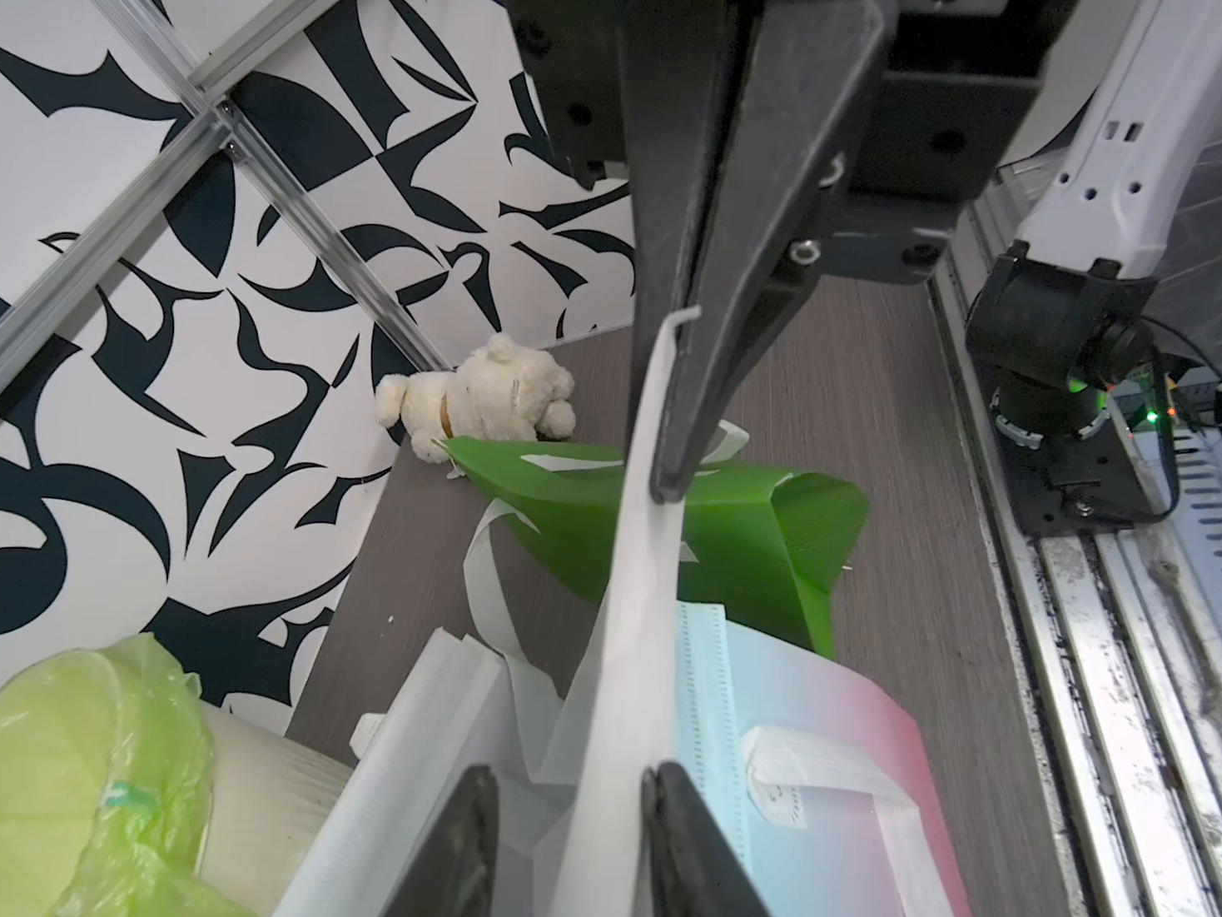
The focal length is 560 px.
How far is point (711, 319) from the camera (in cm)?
9.8
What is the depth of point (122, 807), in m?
0.259
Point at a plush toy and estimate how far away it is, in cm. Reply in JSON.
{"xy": [506, 393], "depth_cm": 61.6}
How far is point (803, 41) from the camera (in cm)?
9.5
